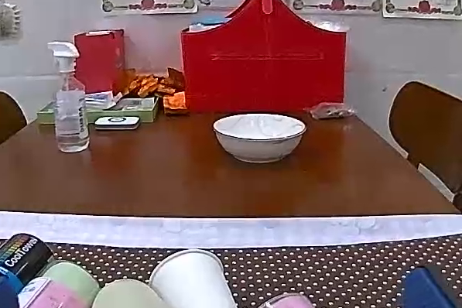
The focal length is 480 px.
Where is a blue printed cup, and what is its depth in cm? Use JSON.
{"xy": [11, 261], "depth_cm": 41.7}
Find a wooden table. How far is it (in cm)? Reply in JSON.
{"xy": [193, 177], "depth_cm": 78.2}
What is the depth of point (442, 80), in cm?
137.7
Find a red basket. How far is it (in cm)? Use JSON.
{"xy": [262, 62], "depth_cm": 116.1}
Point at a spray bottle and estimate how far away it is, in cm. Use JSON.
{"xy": [70, 100], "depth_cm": 90.9}
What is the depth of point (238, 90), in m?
1.188
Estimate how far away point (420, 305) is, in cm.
10.1
